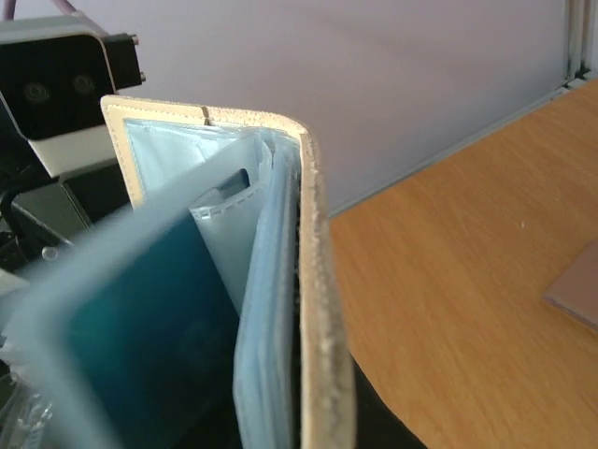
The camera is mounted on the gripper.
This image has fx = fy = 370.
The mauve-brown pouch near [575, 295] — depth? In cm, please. 41.3
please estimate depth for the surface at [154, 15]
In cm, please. 49.6
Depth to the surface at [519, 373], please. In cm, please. 40.4
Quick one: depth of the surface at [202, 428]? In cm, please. 5.5
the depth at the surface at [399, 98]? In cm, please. 65.1
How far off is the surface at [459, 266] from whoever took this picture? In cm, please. 52.0
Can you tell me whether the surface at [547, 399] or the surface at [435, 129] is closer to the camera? surface at [547, 399]
